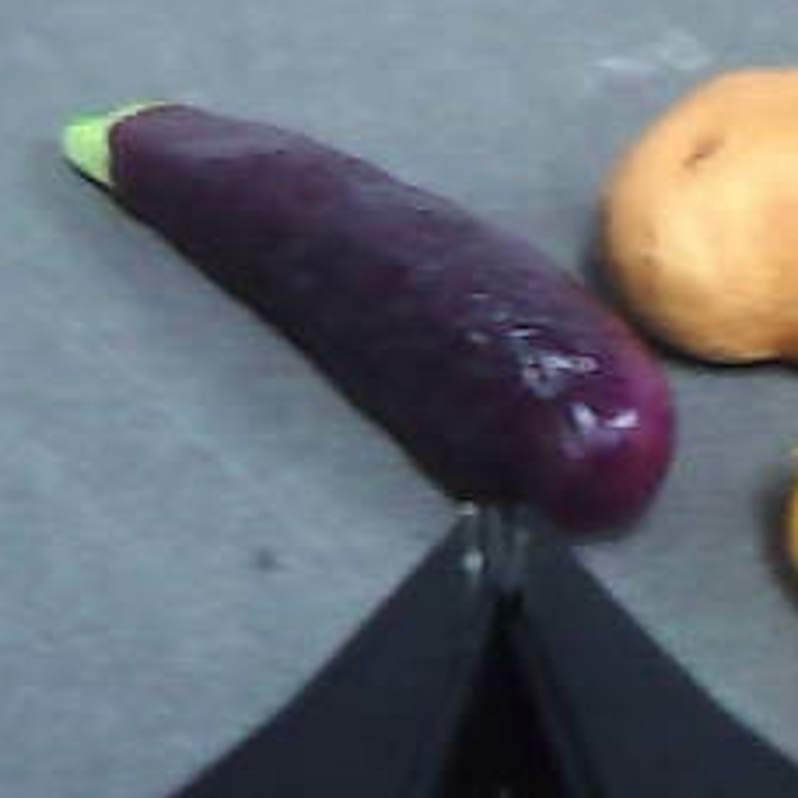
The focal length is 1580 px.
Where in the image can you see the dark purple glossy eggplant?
(390, 302)
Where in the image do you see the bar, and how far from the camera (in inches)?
I'd need a view that shows the bar, and this one doesn't.
